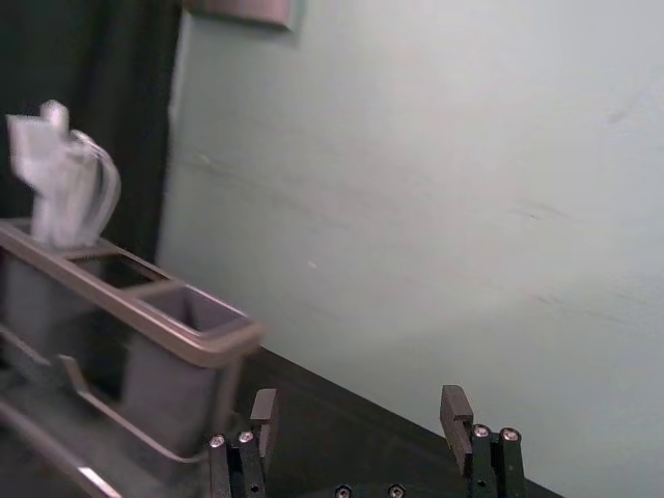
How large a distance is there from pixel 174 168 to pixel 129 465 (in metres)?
0.769

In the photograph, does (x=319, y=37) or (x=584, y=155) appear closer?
(x=584, y=155)

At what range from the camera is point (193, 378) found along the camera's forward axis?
0.248 meters

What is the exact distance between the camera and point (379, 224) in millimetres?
788

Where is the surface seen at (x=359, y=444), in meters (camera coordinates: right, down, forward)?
(0.030, 0.205, 0.429)

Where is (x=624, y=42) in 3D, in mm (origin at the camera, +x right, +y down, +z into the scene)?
(434, -309, 601)

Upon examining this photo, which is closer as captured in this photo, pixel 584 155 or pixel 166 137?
pixel 584 155

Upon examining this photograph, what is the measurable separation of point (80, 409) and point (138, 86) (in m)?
0.726

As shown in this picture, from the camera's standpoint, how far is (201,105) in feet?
2.980

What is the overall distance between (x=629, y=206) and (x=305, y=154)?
0.566 m

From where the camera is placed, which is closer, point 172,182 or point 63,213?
point 63,213

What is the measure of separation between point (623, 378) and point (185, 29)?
1.080m

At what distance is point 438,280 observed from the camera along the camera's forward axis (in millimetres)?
758

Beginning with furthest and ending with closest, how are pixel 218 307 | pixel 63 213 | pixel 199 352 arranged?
pixel 63 213, pixel 218 307, pixel 199 352

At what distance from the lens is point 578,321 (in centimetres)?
67.5

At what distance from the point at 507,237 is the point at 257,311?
0.547m

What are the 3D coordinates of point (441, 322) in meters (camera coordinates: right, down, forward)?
(0.206, 0.136, 0.765)

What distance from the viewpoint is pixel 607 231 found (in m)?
0.643

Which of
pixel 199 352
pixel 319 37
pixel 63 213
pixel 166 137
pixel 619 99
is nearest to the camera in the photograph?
pixel 199 352

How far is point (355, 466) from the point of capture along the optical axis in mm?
397

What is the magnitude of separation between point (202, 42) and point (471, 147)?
61.8 cm

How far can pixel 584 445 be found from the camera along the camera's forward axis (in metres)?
0.698

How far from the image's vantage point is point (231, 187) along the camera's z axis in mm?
905
